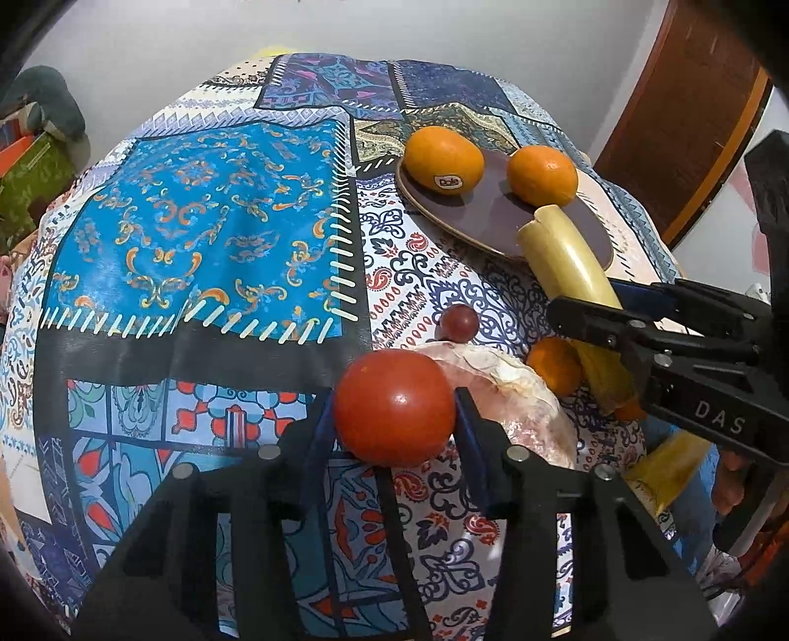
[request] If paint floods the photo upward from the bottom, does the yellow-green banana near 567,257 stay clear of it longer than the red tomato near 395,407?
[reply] yes
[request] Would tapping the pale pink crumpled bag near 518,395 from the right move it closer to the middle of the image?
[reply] yes
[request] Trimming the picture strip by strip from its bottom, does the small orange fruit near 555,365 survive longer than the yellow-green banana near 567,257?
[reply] no
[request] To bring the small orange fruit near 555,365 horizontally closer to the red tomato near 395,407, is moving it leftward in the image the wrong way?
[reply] no
